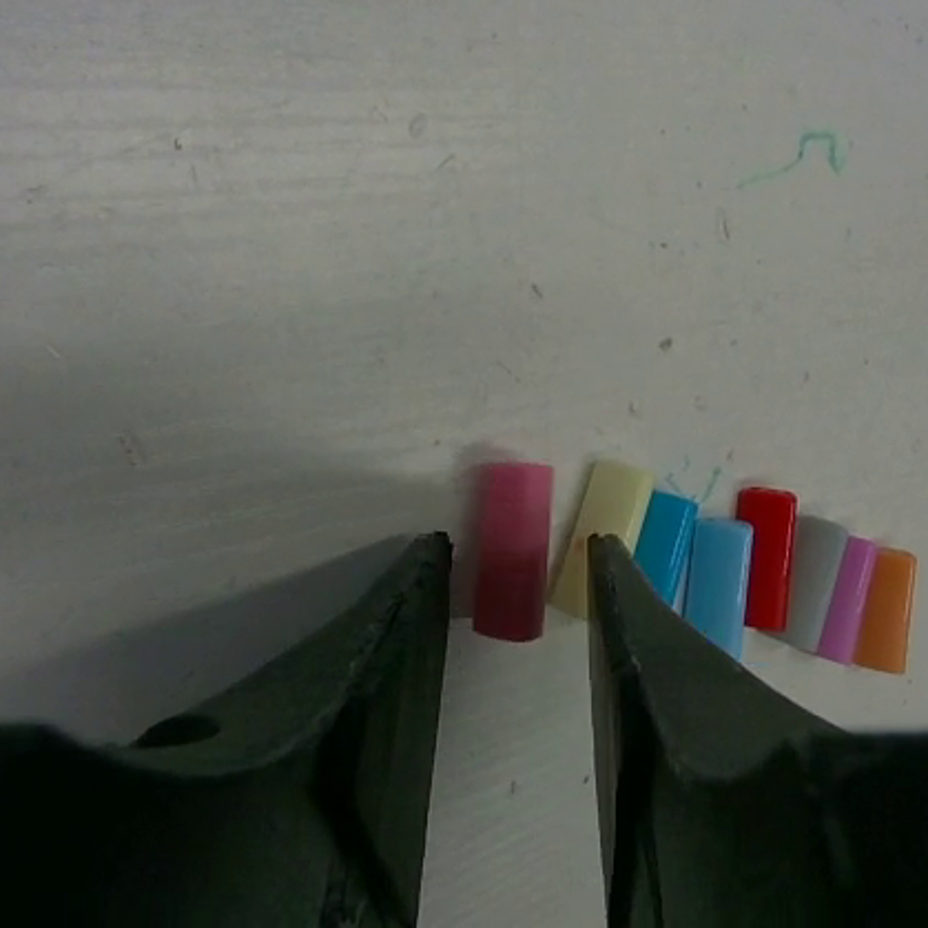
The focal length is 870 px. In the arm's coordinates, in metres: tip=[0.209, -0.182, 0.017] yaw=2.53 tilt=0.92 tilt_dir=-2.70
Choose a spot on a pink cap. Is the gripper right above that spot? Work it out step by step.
Pink cap: pixel (512, 530)
Spot straight below the gripper: (516, 540)
Offset right in the picture ≈ -0.001 m
Offset up in the picture ≈ 0.002 m
Picture right, in the arm's axes = (cos(yaw), sin(yaw)) = (cos(2.53), sin(2.53)) = (-0.819, 0.574)
Picture up, in the arm's axes = (-sin(yaw), cos(yaw)) = (-0.574, -0.819)
Move = offset right × picture right + offset up × picture up = -0.001 × (-0.819, 0.574) + 0.002 × (-0.574, -0.819) = (0.000, -0.002) m
Target = tip + move = (0.209, -0.182) + (0.000, -0.002) = (0.209, -0.184) m
Distance to move = √(0.000² + (-0.002)²) = 0.002 m
Lined up (within 0.02 m)? 0.002 < 0.02, so yes
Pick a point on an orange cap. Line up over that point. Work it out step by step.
Orange cap: pixel (882, 650)
Spot straight below the gripper: (516, 540)
Offset right in the picture ≈ 0.108 m
Offset up in the picture ≈ -0.043 m
Picture right, in the arm's axes = (cos(yaw), sin(yaw)) = (cos(2.53), sin(2.53)) = (-0.819, 0.574)
Picture up, in the arm's axes = (-sin(yaw), cos(yaw)) = (-0.574, -0.819)
Move = offset right × picture right + offset up × picture up = 0.108 × (-0.819, 0.574) + (-0.043) × (-0.574, -0.819) = (-0.064, 0.097) m
Target = tip + move = (0.209, -0.182) + (-0.064, 0.097) = (0.145, -0.085) m
Distance to move = √((-0.064)² + 0.097²) = 0.116 m
Already lined up (within 0.02 m)? 0.116 ≥ 0.02, so no
